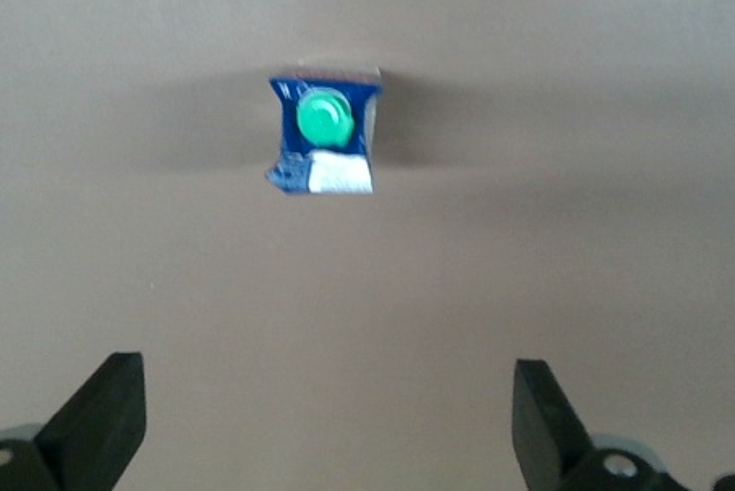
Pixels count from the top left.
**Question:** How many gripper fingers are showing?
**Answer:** There are two gripper fingers showing.

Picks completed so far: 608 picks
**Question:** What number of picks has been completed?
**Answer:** 608 picks

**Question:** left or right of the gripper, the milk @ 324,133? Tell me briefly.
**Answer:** Pretty sure it's left.

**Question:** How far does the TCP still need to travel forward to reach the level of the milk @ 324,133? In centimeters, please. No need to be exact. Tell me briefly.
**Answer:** Still 22 cm.

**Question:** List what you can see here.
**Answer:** Blue and white carton with a green cap, two black gripper fingers, plain surface

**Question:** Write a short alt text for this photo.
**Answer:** A small blue and white carton with a green cap sits on a plain beige-grey surface, ahead of an open black gripper.

